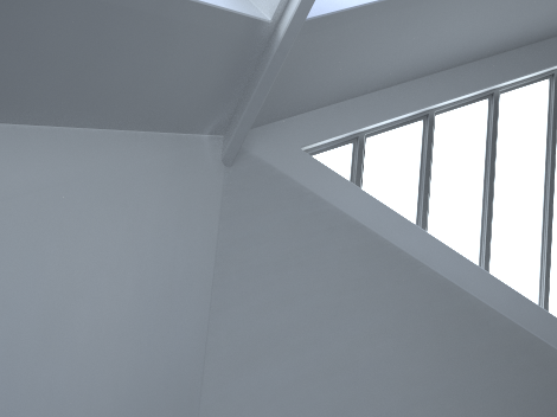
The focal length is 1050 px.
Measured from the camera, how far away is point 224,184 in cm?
1540

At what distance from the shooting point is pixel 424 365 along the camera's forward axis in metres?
16.2

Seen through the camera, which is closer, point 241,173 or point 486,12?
point 241,173

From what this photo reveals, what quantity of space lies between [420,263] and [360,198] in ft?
4.66

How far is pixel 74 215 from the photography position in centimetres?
1196

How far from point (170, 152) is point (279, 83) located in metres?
2.14

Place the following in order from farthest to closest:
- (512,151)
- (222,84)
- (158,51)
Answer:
(512,151) > (222,84) > (158,51)

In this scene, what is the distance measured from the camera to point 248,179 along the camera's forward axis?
51.1 ft

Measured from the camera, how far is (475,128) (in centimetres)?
1824

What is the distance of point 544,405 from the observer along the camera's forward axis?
55.8 ft

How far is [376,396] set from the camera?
15754mm

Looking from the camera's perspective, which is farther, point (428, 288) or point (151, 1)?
point (428, 288)

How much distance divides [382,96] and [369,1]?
89.7 inches

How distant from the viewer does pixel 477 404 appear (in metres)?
16.5

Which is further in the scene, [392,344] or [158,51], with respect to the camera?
[392,344]

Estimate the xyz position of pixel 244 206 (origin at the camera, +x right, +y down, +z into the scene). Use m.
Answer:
(-0.49, -0.02, 15.46)

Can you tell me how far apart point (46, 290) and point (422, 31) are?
24.7ft

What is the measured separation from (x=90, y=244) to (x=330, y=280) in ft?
15.3

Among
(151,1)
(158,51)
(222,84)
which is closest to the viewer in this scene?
(151,1)

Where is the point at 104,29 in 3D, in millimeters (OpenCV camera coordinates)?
(-1818, -1873, 11248)

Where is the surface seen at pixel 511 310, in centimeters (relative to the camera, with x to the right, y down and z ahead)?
(382, 168, 1709)

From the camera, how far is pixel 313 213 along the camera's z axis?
15.9 m

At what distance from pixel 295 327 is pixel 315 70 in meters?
3.76
